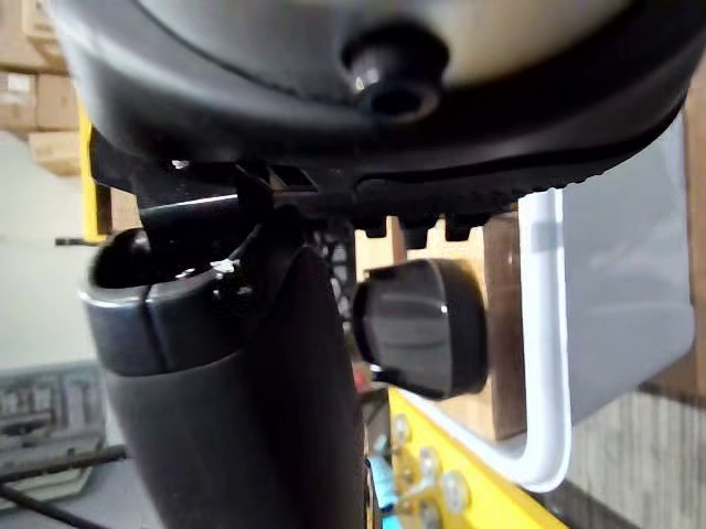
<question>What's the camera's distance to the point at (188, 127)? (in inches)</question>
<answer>2.1 inches</answer>
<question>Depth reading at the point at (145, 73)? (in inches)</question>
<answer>1.8 inches</answer>
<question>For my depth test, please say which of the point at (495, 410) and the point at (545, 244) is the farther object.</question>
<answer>The point at (495, 410)</answer>
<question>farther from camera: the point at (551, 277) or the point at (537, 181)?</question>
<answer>The point at (551, 277)</answer>
